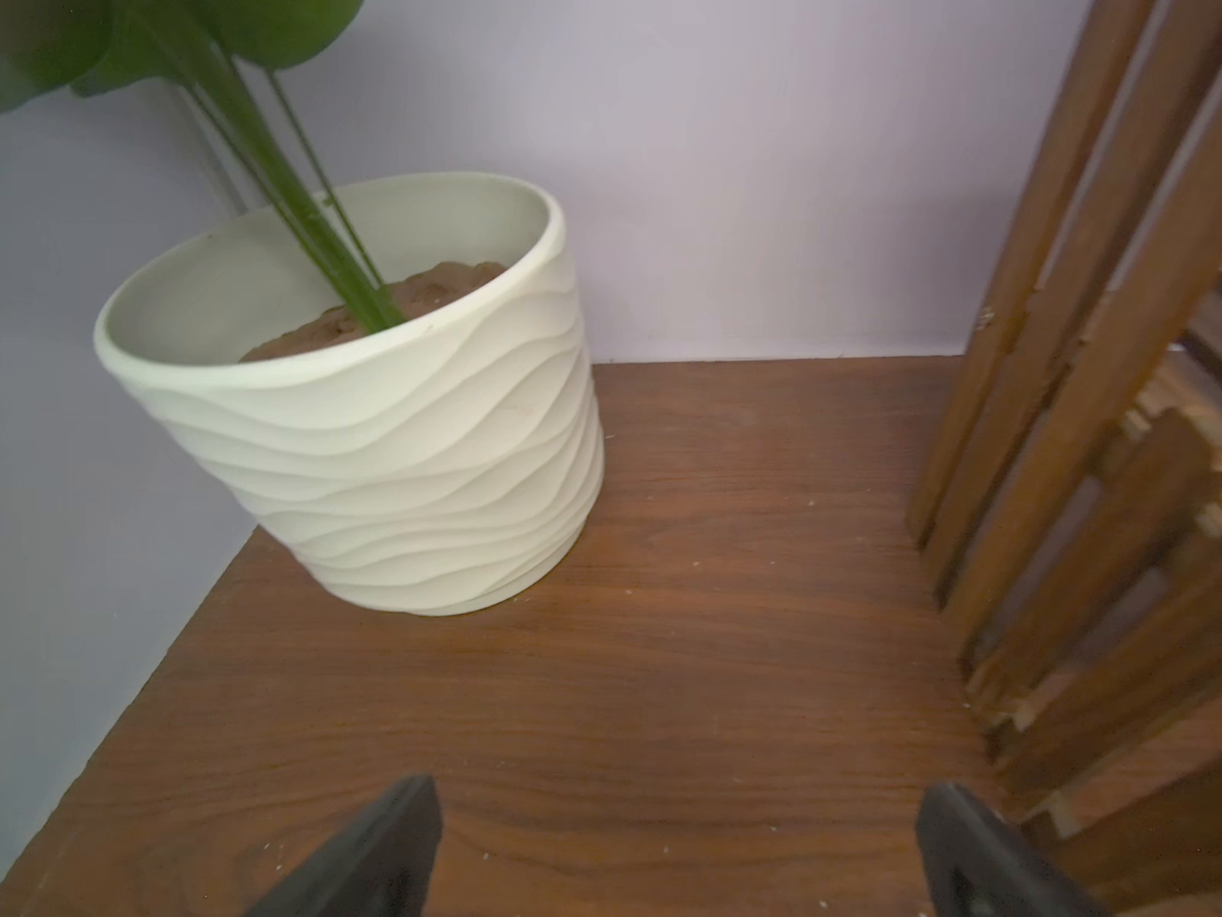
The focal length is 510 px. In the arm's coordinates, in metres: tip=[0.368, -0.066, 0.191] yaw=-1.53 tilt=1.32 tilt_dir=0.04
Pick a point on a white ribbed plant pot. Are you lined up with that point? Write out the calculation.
White ribbed plant pot: pixel (384, 460)
Where the gripper would land, going straight down: below the picture
Error right in the picture ≈ -0.121 m
Error up in the picture ≈ 0.134 m
Picture right, in the arm's axes = (cos(yaw), sin(yaw)) = (cos(-1.53), sin(-1.53)) = (0.041, -0.999)
Picture up, in the arm's axes = (-sin(yaw), cos(yaw)) = (0.999, 0.041)
Move = error right × picture right + error up × picture up = -0.121 × (0.041, -0.999) + 0.134 × (0.999, 0.041) = (0.129, 0.126) m
Target = tip + move = (0.368, -0.066) + (0.129, 0.126) = (0.497, 0.060) m
Length of the move = √(0.129² + 0.126²) = 0.180 m
Lined up (within 0.02 m)? 0.180 ≥ 0.02, so no
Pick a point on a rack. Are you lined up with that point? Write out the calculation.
Rack: pixel (1130, 507)
Where the gripper would land, going straight down: below the picture
Error right in the picture ≈ 0.144 m
Error up in the picture ≈ 0.078 m
Picture right, in the arm's axes = (cos(yaw), sin(yaw)) = (cos(-1.53), sin(-1.53)) = (0.041, -0.999)
Picture up, in the arm's axes = (-sin(yaw), cos(yaw)) = (0.999, 0.041)
Move = error right × picture right + error up × picture up = 0.144 × (0.041, -0.999) + 0.078 × (0.999, 0.041) = (0.084, -0.141) m
Target = tip + move = (0.368, -0.066) + (0.084, -0.141) = (0.452, -0.207) m
Length of the move = √(0.084² + (-0.141)²) = 0.164 m
Lined up (within 0.02 m)? 0.164 ≥ 0.02, so no
